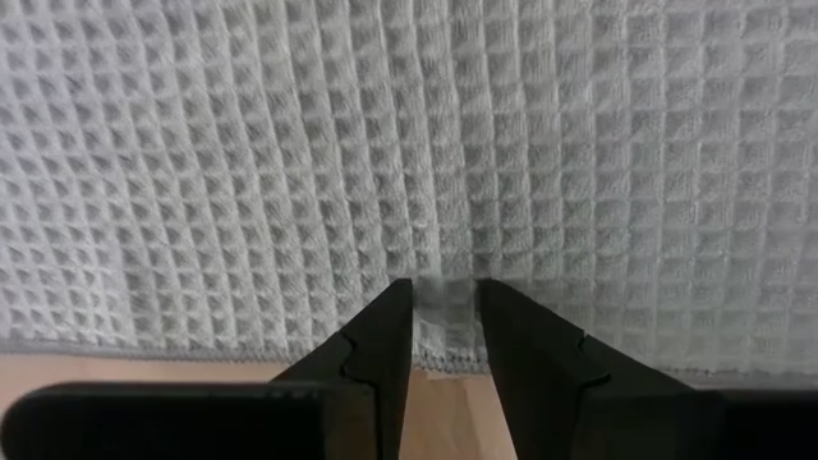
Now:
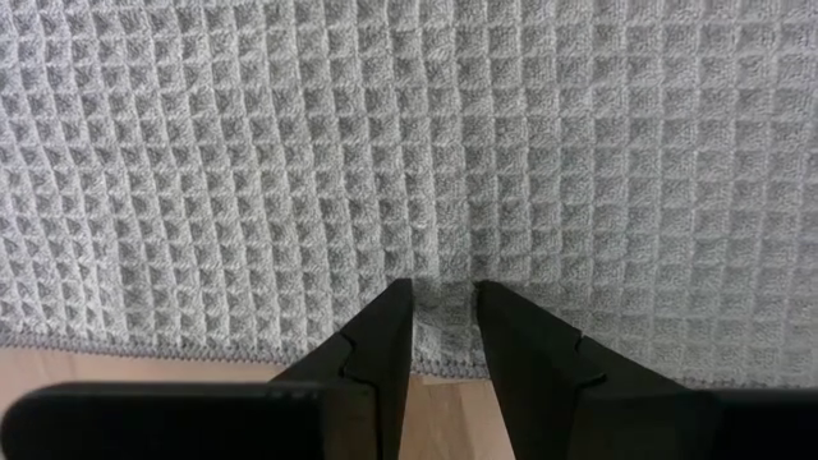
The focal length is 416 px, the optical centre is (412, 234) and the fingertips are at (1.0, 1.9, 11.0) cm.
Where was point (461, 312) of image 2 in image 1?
[464, 310]
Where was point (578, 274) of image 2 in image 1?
[580, 269]
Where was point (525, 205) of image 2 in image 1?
[526, 201]
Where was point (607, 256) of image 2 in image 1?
[610, 250]
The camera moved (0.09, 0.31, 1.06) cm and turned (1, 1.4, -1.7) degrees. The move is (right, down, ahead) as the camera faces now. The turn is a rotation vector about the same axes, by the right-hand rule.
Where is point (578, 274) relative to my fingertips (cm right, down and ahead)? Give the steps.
Match in image 1: (580, 269)
Lens distortion: small, but the point shifts too little to triangulate reliably
Estimated depth ≈ 10.5 cm
Right of the camera = (x − centre x) × depth / focal length = (578 − 412) × 10.5 / 416 = 4.2 cm
Down from the camera = (y − centre y) × depth / focal length = (274 − 234) × 10.5 / 416 = 1.0 cm
Offset = (right, down, depth) − fingertips = (4.2, 1.0, 10.5) − (1.0, 1.9, 11.0) = (3.2, -0.9, -0.5) cm
Between the fingers? maybe
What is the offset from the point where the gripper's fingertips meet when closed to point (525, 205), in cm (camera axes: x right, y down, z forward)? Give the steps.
Match in image 1: (526, 201)
Lens distortion: small
Without the rotation = (526, 201) rotated by (-1, -1.4, 1.7) degrees = (516, 212)
Disparity in x = 516 − 525 = -9 px, too small to triangulate
Estimated depth ≈ 10.2 cm
Right of the camera = (x − centre x) × depth / focal length = (525 − 412) × 10.2 / 416 = 2.8 cm
Down from the camera = (y − centre y) × depth / focal length = (205 − 234) × 10.2 / 416 = -0.7 cm
Offset = (right, down, depth) − fingertips = (2.8, -0.7, 10.2) − (1.0, 1.9, 11.0) = (1.8, -2.6, -0.8) cm
Between the fingers? no
